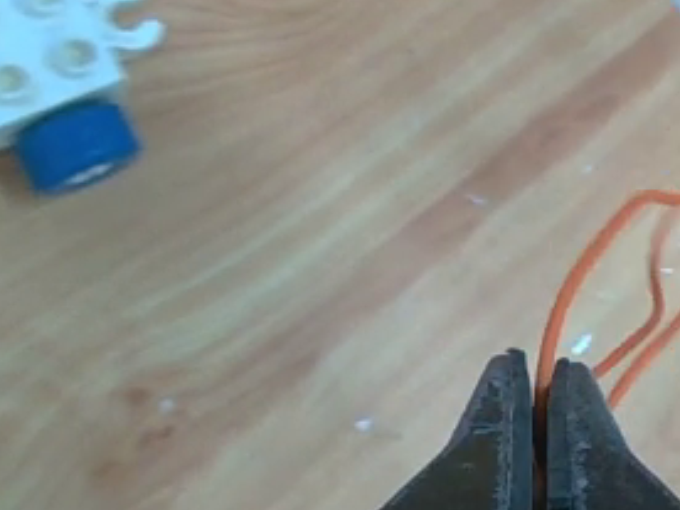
Q: Find the depth of the surface at <619, 373>.
A: 31.4 centimetres
Q: Find the depth of the surface at <205, 6>.
A: 30.4 centimetres
Q: Find the depth of the surface at <521, 230>.
A: 31.4 centimetres
Q: Find the depth of the surface at <121, 474>.
A: 27.9 centimetres
